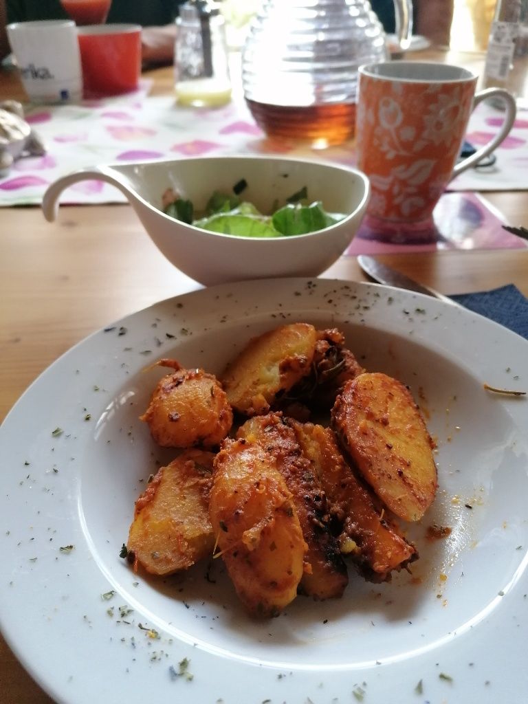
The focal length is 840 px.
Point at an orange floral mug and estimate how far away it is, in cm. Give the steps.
Position in the image: (416, 137)
Edge pixels: (388, 237), (438, 64)
Size in pixels = √((438 - 388)² + (237 - 64)²) = 180 px
Real size ≈ 11.6 cm
Depth = focal length × real size / size in pixels = 840 × 11.6 / 180 = 54.1 cm
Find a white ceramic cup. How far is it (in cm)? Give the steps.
Position in the image: (48, 59)
Edge pixels: (32, 22), (65, 102)
Size in pixels = √((65 - 32)² + (102 - 22)²) = 87 px
Real size ≈ 8.3 cm
Depth = focal length × real size / size in pixels = 840 × 8.3 / 87 = 80.1 cm
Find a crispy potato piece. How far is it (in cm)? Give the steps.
Position in the image: (304, 503)
Edge pixels: (268, 414), (339, 596)
Size in pixels = √((339 - 268)² + (596 - 414)²) = 195 px
Real size ≈ 8.3 cm
Depth = focal length × real size / size in pixels = 840 × 8.3 / 195 = 35.8 cm
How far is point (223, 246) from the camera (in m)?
0.433
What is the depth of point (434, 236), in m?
0.558
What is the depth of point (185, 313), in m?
0.432
